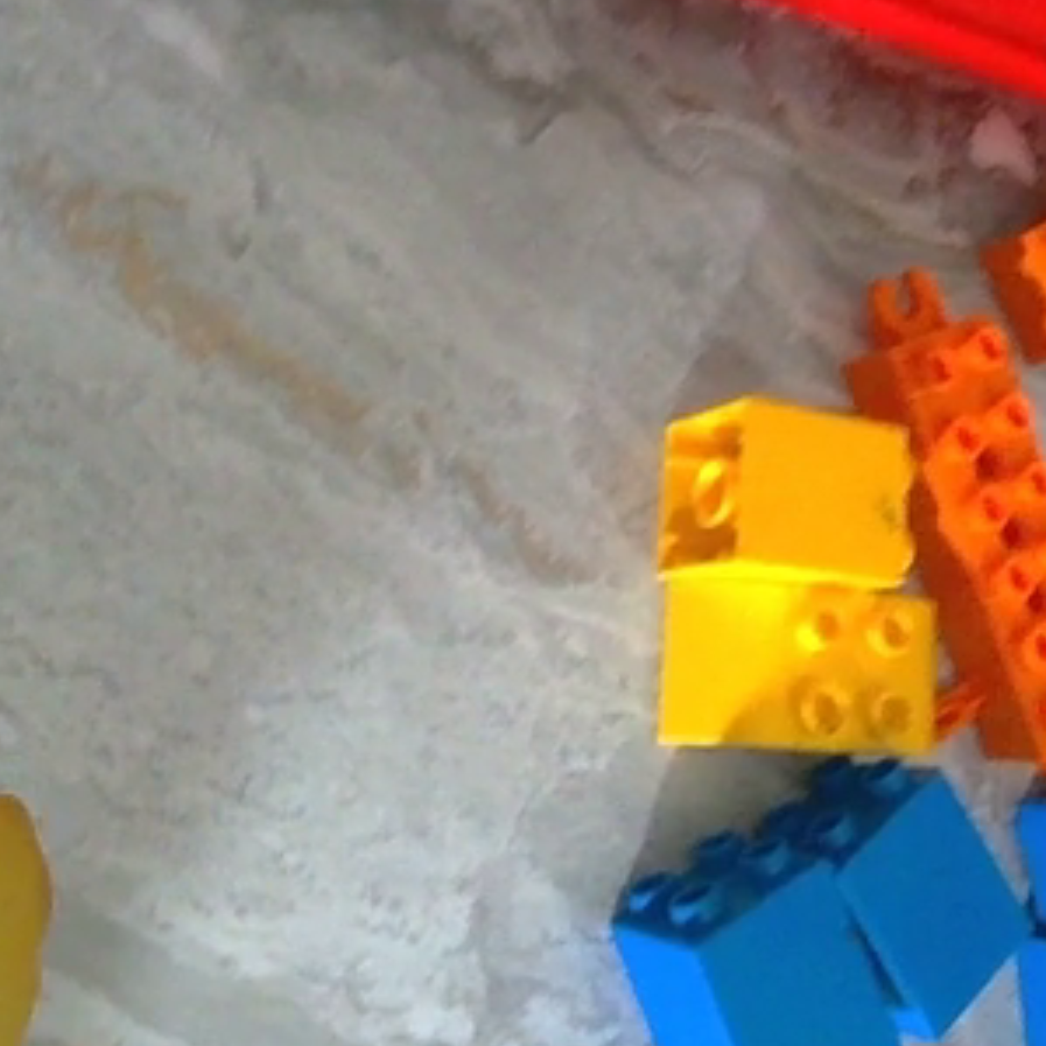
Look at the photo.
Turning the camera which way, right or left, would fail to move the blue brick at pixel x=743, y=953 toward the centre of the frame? Left
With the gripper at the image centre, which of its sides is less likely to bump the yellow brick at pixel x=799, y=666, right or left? Left
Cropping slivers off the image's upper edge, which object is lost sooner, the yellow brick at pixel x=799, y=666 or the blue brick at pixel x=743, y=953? The yellow brick
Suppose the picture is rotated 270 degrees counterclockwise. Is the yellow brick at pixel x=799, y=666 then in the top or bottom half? Bottom
